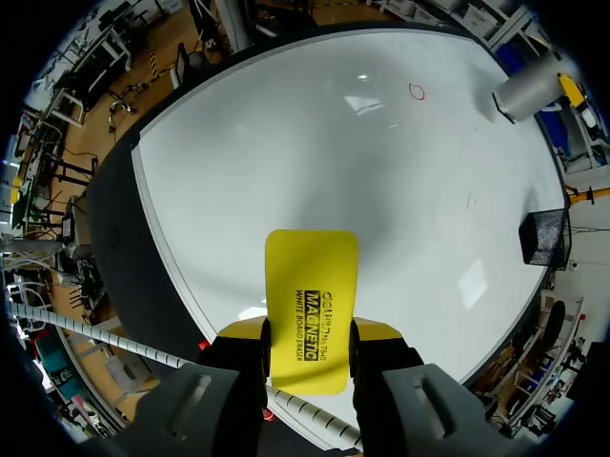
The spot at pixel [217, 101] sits 18.9 centimeters from the camera.
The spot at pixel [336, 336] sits 9.2 centimeters from the camera.
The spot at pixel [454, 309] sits 18.7 centimeters from the camera.
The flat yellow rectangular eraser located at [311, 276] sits 9.4 centimeters from the camera.
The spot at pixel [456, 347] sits 18.6 centimeters from the camera.
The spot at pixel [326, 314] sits 9.3 centimeters from the camera.
